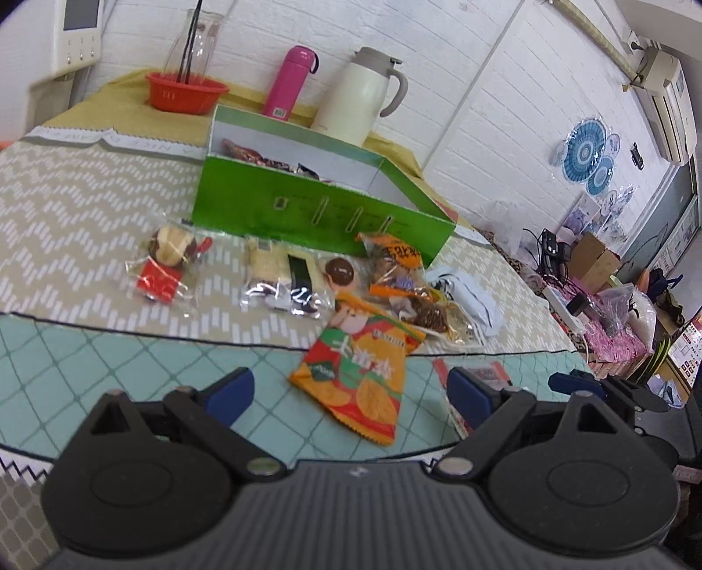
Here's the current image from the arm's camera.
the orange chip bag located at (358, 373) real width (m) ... 0.066
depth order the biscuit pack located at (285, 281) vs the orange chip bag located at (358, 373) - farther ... biscuit pack
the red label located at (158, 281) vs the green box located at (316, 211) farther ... green box
